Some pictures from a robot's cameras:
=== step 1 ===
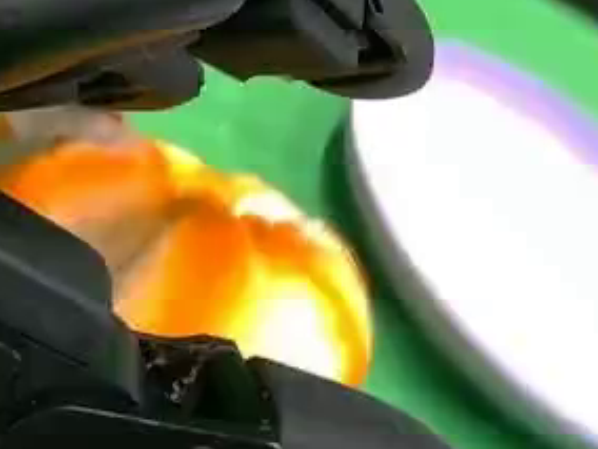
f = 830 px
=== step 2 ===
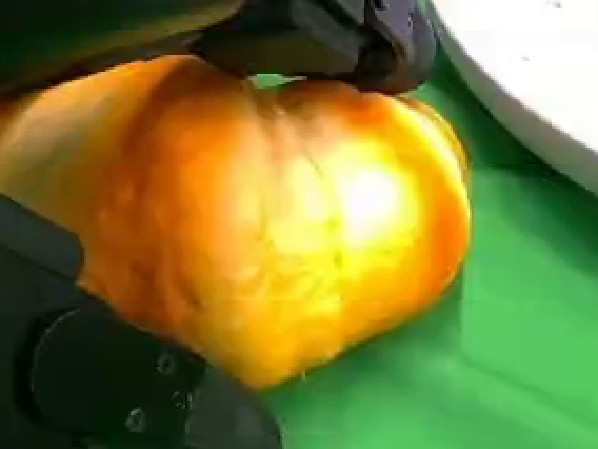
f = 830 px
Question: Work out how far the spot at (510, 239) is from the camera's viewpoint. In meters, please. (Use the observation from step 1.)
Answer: roughly 0.322 m

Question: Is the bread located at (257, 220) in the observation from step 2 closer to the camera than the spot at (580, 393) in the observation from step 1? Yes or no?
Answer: yes

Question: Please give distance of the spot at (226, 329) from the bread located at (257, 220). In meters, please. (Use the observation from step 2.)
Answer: roughly 0.018 m

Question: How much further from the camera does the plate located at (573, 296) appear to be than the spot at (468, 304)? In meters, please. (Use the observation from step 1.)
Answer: roughly 0.042 m

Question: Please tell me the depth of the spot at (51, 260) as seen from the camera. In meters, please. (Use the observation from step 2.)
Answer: roughly 0.097 m

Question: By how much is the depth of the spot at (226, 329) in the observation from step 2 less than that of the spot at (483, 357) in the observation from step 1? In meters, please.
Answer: 0.104 m

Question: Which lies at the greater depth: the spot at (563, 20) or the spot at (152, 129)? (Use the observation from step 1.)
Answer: the spot at (563, 20)

